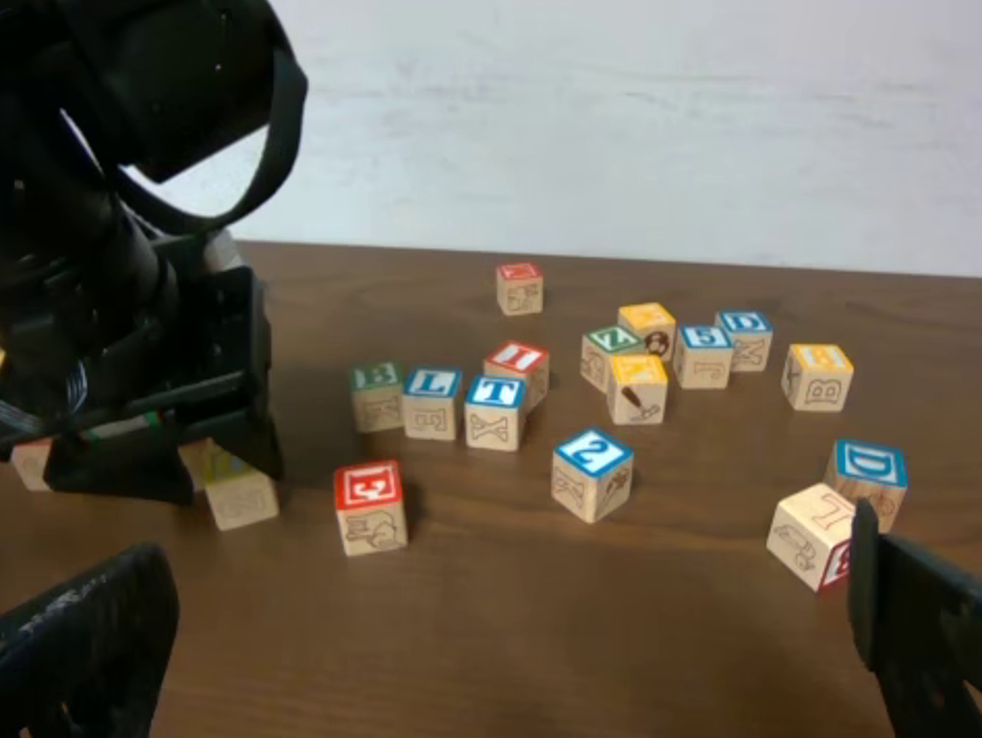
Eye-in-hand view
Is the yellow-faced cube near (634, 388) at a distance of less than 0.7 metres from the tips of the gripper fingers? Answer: yes
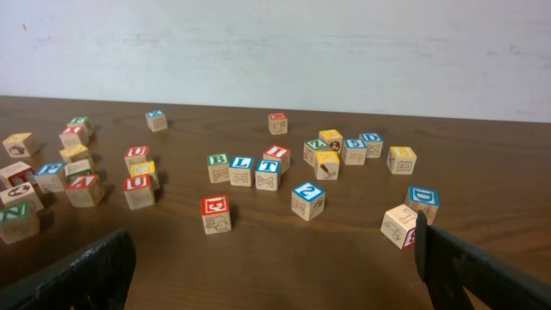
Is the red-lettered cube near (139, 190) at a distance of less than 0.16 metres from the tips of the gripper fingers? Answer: no
